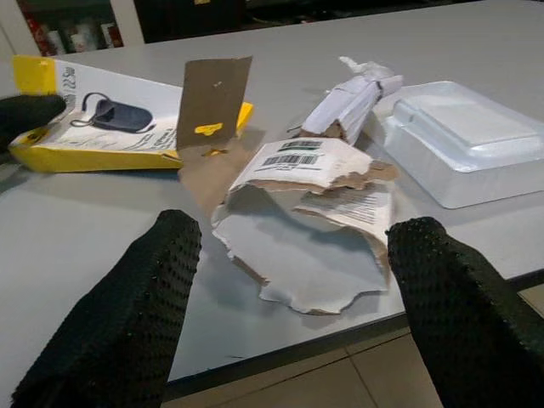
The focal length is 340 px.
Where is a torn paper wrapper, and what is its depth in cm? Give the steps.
Location: (295, 220)
Edges: (295, 309), (308, 139)
Size in pixels = √((308 − 295)² + (309 − 139)²) = 170 px
Actual size ≈ 9.8 cm
Distance from the camera = focal length × actual size ÷ size in pixels = 340 × 9.8 ÷ 170 = 19.6 cm
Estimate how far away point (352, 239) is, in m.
0.195
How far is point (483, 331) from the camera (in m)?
0.062
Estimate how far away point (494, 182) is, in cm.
21.8
